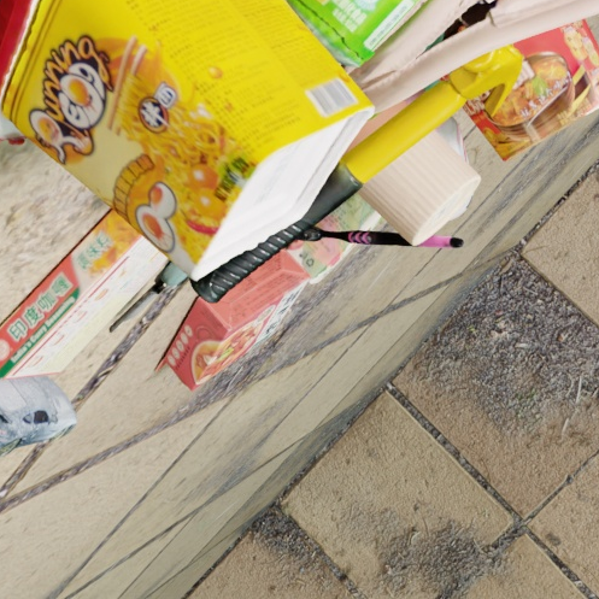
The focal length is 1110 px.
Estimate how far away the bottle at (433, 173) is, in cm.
103.0
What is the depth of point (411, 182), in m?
0.867
